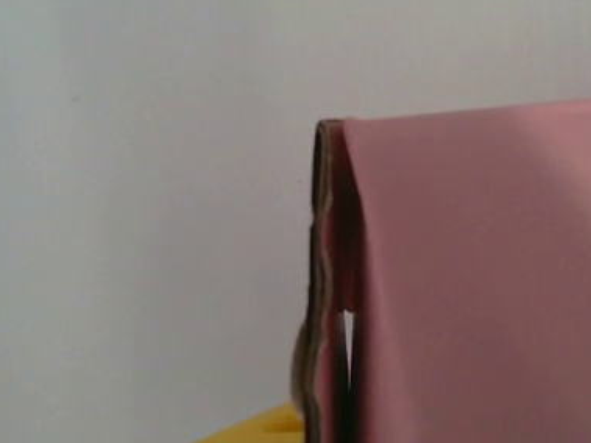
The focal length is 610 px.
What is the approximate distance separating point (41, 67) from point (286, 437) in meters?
0.28

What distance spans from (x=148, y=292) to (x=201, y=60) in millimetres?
114

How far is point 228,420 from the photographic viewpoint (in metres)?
0.29

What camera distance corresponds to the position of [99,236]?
312 mm

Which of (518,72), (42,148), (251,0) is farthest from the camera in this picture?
(42,148)

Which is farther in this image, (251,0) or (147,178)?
(147,178)

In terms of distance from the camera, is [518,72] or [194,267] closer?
[518,72]

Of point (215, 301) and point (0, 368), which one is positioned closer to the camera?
point (215, 301)

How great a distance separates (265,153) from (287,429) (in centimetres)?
18.9

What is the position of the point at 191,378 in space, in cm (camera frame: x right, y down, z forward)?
(-4.9, 7.4, 30.1)

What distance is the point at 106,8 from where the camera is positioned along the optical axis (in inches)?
11.21

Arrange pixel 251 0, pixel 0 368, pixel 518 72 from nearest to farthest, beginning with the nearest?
1. pixel 518 72
2. pixel 251 0
3. pixel 0 368

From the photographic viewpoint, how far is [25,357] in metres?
0.35

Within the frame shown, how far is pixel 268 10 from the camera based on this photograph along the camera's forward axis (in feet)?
0.81

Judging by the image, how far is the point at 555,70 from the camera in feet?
0.65

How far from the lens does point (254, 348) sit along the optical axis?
11.02 inches

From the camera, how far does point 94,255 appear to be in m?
0.32

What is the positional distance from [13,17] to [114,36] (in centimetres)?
6.6

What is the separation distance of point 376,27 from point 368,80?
0.02 meters

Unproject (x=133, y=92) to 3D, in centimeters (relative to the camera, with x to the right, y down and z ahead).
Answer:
(-7.4, -5.9, 28.6)

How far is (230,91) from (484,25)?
0.11 m

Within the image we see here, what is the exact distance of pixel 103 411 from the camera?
13.12 inches

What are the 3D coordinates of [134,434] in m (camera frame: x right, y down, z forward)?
(-0.081, 0.109, 0.326)
